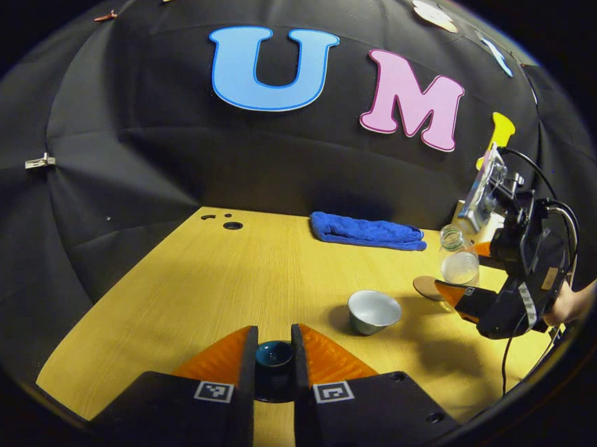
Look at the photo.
the spot at pixel column 156, row 123 depth from viewpoint (centimeters) = 49
the spot at pixel column 372, row 110 camera range (centimeters) = 52
the spot at pixel column 428, row 325 distance from viewpoint (centimeters) = 30
camera-to-spot at pixel column 115, row 361 distance (centimeters) = 15
the spot at pixel column 247, row 174 depth (from camera) (centimeters) = 64
